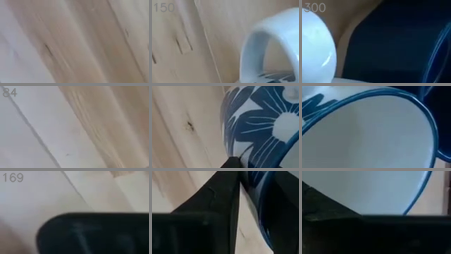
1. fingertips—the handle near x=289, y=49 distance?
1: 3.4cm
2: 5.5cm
2
